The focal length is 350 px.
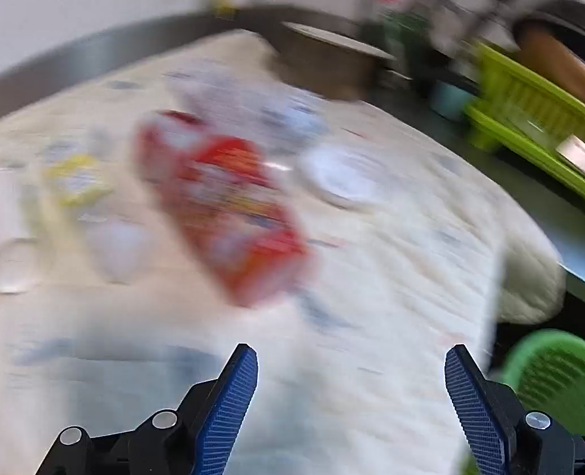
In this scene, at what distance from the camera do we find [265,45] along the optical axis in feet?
2.029

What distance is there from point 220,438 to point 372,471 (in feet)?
0.441

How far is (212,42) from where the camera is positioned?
1.661 feet

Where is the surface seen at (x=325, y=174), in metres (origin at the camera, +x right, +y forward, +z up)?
(0.034, 0.367, 0.068)

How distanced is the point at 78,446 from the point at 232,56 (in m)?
0.609

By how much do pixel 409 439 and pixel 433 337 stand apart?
0.085 meters

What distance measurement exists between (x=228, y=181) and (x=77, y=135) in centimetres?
27.8

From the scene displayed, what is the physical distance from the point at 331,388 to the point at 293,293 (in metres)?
0.077

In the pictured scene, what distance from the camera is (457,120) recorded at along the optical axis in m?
0.608

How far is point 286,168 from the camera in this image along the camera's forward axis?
36.4 cm

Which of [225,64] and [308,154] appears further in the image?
[225,64]

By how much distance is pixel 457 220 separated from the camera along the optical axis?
13.79 inches

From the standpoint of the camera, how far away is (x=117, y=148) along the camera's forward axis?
1.150 ft

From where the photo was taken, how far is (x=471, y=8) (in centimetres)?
61.2

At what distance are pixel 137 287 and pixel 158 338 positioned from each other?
0.045m

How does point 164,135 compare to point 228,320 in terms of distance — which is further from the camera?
point 164,135

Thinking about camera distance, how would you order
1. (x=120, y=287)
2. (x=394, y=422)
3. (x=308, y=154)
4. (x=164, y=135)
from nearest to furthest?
(x=394, y=422), (x=120, y=287), (x=164, y=135), (x=308, y=154)

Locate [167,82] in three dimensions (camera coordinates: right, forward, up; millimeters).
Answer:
(-193, 459, 228)

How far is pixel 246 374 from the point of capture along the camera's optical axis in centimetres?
10.6

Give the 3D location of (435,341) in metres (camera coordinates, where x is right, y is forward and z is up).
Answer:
(0.106, 0.237, -0.078)

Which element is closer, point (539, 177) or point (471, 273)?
point (471, 273)

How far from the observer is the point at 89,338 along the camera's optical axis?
0.653ft

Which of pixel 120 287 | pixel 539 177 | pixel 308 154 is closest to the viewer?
pixel 120 287
